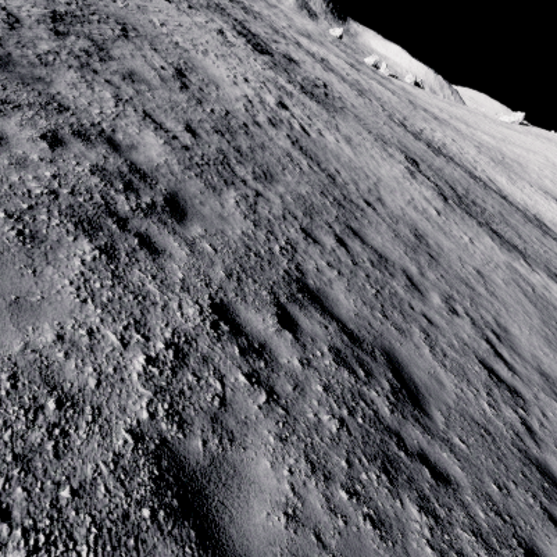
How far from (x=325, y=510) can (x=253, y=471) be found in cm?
68

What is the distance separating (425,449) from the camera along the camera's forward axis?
5334 millimetres

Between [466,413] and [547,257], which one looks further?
[547,257]

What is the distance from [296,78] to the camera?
25958mm

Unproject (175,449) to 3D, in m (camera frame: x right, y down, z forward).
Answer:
(-0.77, 1.25, 3.31)

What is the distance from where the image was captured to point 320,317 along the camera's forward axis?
6.42 m

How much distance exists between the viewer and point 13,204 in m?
4.37

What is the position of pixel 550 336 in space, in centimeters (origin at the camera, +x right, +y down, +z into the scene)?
(730, 153, 1277)

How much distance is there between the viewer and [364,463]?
447 centimetres

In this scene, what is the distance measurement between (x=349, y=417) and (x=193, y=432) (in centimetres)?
201

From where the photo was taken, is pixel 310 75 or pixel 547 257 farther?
pixel 310 75

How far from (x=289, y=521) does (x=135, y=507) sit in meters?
1.21

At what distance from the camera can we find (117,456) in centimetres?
299

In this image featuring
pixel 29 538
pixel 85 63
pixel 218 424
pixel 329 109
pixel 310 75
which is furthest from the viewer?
pixel 310 75

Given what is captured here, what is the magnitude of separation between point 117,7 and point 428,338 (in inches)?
608

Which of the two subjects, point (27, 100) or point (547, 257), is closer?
point (27, 100)

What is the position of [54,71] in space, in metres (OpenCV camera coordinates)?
(-4.30, -3.99, 8.02)

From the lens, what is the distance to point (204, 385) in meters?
4.00

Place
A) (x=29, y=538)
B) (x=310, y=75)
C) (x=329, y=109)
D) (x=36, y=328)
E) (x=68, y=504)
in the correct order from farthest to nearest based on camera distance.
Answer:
(x=310, y=75) → (x=329, y=109) → (x=36, y=328) → (x=68, y=504) → (x=29, y=538)

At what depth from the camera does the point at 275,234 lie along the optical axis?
25.9ft

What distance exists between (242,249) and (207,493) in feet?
13.2

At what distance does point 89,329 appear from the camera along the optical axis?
370 centimetres

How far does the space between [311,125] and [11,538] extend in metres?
17.2
